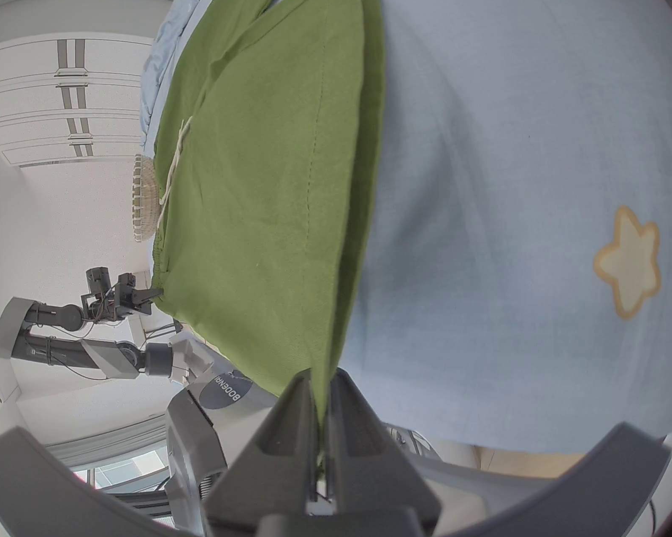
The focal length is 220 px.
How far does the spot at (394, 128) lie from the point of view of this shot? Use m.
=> 0.090 metres, roughly.
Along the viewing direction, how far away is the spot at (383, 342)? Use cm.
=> Maybe 11.4 centimetres.
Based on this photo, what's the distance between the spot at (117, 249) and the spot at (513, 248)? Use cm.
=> Around 358.7 centimetres.
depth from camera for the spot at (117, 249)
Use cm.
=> It's 207.2 centimetres away.
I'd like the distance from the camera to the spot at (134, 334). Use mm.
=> Somewhere near 2290 millimetres.
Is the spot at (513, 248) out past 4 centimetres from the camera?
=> yes
